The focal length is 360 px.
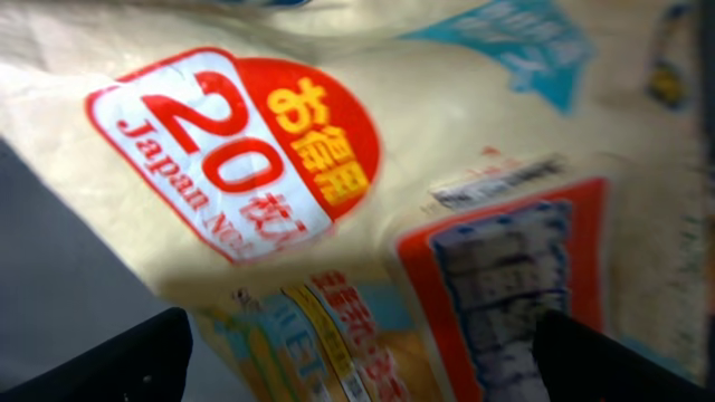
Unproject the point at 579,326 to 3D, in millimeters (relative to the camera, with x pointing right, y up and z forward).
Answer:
(49, -28, 81)

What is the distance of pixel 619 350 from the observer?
70 mm

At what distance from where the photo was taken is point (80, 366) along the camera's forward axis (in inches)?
2.54

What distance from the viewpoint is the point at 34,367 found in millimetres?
133

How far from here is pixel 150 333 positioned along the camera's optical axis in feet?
0.269

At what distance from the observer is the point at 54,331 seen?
0.127 metres

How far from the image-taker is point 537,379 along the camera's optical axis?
9.5cm

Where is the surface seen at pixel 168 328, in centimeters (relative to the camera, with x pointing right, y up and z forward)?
(-4.8, -3.2, 8.9)

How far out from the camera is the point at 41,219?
0.362 ft

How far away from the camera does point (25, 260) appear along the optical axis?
0.115 m

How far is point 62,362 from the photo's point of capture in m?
0.133

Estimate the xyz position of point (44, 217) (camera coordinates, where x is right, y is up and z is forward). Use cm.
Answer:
(-9.7, -0.5, 11.0)
